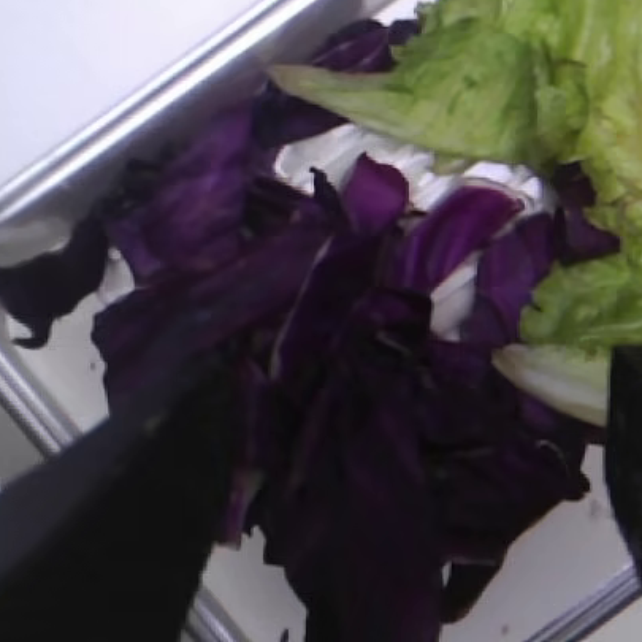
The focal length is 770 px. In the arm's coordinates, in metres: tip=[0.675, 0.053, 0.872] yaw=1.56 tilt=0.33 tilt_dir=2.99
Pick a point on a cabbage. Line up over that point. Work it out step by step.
Cabbage: at (368, 406)
Where the gripper would land: (406, 340)
Gap right in the picture: about -0.009 m
Gap up in the picture: about -0.015 m
Picture right, in the arm's axes = (cos(yaw), sin(yaw)) = (cos(1.56), sin(1.56)) = (0.011, 1.000)
Picture up, in the arm's axes = (-sin(yaw), cos(yaw)) = (-1.000, 0.011)
Move = gap right * picture right + gap up * picture up = -0.009 * (0.011, 1.000) + (-0.015) * (-1.000, 0.011) = (0.015, -0.009) m
Goal = tip + move = (0.675, 0.053) + (0.015, -0.009) = (0.690, 0.044) m
Distance to move = sqrt(0.015^2 + (-0.009)^2) = 0.017 m
Lined up to begin with (within 0.02 m)? 0.017 < 0.02, so yes
